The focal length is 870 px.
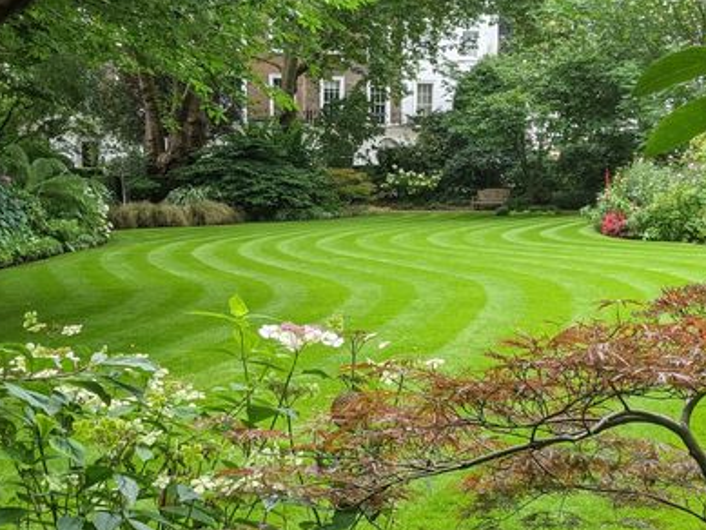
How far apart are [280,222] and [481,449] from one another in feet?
67.1

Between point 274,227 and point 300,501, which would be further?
point 274,227

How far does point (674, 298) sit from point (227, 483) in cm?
140

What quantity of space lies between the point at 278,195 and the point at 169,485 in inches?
836

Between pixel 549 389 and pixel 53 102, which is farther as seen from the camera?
pixel 53 102

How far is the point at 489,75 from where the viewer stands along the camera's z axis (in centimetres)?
2916

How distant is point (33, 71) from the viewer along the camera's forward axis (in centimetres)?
1426

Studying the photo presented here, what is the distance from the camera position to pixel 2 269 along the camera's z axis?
1283 cm

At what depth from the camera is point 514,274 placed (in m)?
10.4

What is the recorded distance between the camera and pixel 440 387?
81.0 inches

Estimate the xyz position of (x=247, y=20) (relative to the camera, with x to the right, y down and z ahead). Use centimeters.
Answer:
(-93, -217, 797)

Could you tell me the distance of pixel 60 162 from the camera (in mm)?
17492

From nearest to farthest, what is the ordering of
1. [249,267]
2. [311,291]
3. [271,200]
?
[311,291] → [249,267] → [271,200]

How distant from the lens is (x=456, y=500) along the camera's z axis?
3.91 meters

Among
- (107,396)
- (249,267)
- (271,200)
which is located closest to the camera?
(107,396)

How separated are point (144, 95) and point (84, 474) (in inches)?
949

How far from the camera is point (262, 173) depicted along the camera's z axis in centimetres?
2349

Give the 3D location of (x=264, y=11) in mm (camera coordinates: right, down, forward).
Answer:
(-796, -2294, 8127)

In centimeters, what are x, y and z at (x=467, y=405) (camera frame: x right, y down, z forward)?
(27, 34, 205)

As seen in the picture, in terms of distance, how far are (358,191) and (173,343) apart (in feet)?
63.0

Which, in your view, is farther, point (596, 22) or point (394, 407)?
point (596, 22)

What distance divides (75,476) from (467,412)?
38.9 inches

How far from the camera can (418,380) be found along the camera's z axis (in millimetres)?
2347
